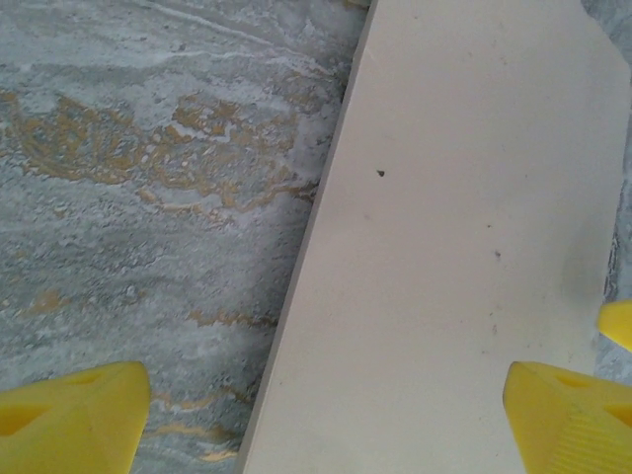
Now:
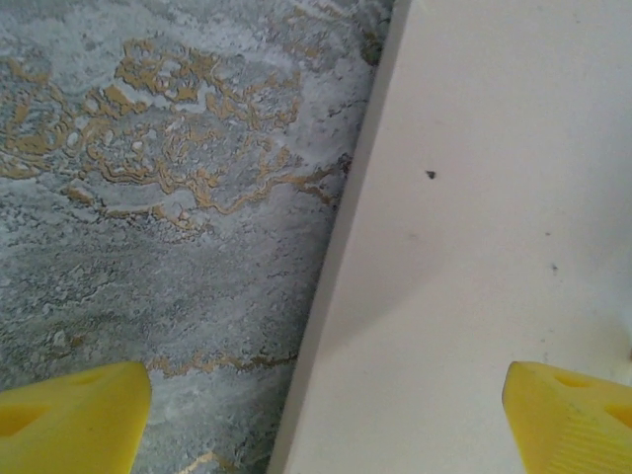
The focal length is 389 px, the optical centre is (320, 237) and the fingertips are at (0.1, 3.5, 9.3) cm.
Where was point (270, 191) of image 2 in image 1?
[274, 196]
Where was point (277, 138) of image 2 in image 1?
[280, 160]
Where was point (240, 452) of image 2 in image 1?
[251, 389]
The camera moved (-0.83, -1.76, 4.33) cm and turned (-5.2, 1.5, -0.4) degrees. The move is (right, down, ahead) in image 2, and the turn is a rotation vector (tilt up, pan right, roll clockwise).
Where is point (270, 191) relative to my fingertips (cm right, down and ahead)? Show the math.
Match in image 1: (274, 196)
Lens distortion: small
With the camera's turn undone = (274, 196) rotated by (5.2, -1.5, 0.4) degrees = (263, 159)
Shift in y = 159 - 191 = -32 px
Pixels from centre = 159 - 237 = -78 px
Depth = (focal length * move down - pixels from centre * move ahead) / shift = (389 * (-1.76) - (-78) * 4.33) / (-32) = (-684.64 - (-337.74)) / (-32) = -346.9 / (-32) = 10.8 cm
Right of the camera = (x - centre x) * depth / focal length = (270 - 320) * 10.8 / 389 = -1.4 cm
Down from the camera = (y - centre y) * depth / focal length = (191 - 237) * 10.8 / 389 = -1.3 cm
Offset = (right, down, depth) - fingertips = (-1.4, -1.3, 10.8) - (0.1, 3.5, 9.3) = (-1.5, -4.8, 1.5) cm
Is that point where the fingertips would close? no
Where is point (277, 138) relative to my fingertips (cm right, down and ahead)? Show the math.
Match in image 1: (280, 160)
Lens distortion: small
With the camera's turn undone = (280, 160) rotated by (5.2, -1.5, 0.4) degrees = (269, 122)
Shift in y = 122 - 138 = -16 px
Pixels from centre = 122 - 237 = -115 px
Depth = (focal length * move down - pixels from centre * move ahead) / shift = (389 * (-1.76) - (-115) * 4.33) / (-16) = (-684.64 - (-497.95)) / (-16) = -186.69 / (-16) = 11.7 cm
Right of the camera = (x - centre x) * depth / focal length = (277 - 320) * 11.7 / 389 = -1.3 cm
Down from the camera = (y - centre y) * depth / focal length = (138 - 237) * 11.7 / 389 = -3.0 cm
Offset = (right, down, depth) - fingertips = (-1.3, -3.0, 11.7) - (0.1, 3.5, 9.3) = (-1.4, -6.5, 2.4) cm
Is that point where the fingertips would close? no
